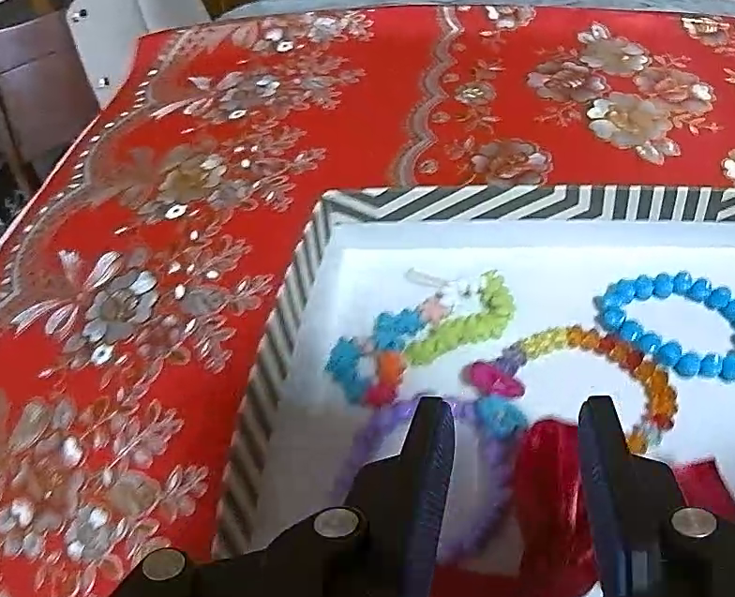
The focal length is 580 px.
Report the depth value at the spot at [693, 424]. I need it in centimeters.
Approximately 18.7 centimeters
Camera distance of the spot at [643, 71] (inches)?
Approximately 13.8 inches
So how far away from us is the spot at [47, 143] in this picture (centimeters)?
Approximately 94.7 centimeters
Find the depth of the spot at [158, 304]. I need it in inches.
Approximately 11.5 inches
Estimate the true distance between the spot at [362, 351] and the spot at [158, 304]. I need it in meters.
Approximately 0.122 meters
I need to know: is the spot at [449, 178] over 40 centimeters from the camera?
No
